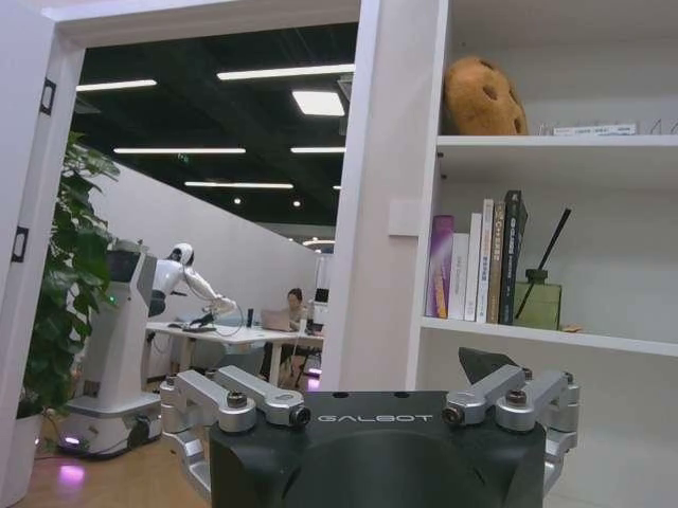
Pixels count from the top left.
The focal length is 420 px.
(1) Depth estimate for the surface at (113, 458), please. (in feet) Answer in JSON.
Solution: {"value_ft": 8.3}
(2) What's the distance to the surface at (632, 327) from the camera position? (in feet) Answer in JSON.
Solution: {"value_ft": 2.9}
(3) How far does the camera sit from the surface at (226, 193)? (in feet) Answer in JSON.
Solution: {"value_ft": 23.8}
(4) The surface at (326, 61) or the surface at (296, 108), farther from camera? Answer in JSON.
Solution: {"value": "surface at (296, 108)"}
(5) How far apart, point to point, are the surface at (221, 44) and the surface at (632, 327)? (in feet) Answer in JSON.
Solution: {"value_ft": 17.3}
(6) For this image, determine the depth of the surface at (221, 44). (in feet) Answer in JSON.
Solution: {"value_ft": 16.1}
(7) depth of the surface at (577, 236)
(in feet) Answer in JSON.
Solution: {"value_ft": 3.0}
